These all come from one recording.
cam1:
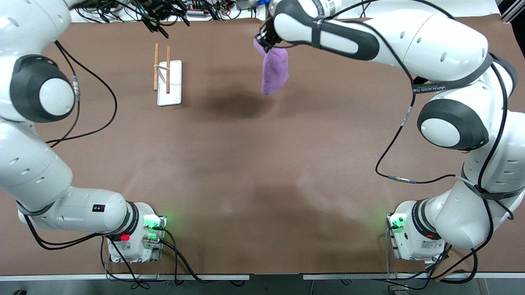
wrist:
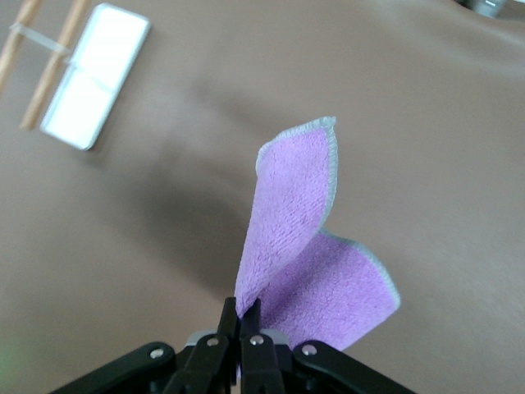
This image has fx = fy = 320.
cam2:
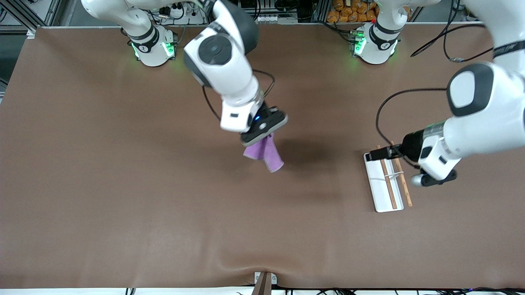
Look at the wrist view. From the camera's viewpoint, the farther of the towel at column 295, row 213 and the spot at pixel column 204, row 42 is the spot at pixel column 204, row 42.
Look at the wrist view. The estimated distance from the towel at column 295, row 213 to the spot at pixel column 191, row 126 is 385 mm.
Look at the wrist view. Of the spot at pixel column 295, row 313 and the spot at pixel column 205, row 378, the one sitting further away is the spot at pixel column 295, row 313.
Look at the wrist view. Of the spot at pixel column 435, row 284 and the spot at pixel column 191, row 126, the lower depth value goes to the spot at pixel column 435, row 284.
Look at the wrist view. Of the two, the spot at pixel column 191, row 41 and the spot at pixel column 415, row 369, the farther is the spot at pixel column 191, row 41.
